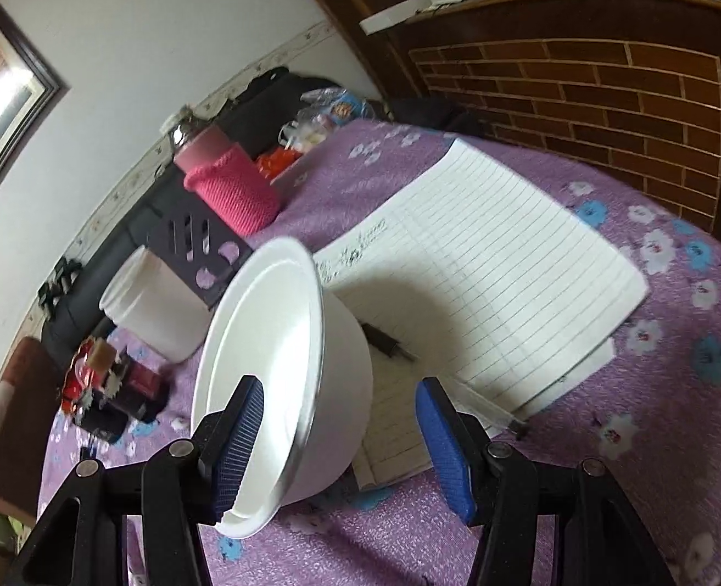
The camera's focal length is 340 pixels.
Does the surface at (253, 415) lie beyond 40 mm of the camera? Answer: yes
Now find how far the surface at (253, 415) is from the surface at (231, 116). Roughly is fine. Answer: 1406 mm
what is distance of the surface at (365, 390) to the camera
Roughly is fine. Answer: 138 mm
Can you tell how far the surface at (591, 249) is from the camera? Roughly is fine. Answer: 154 mm
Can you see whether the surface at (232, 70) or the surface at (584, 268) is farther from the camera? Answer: the surface at (232, 70)
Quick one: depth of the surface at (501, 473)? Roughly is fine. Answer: 67 mm
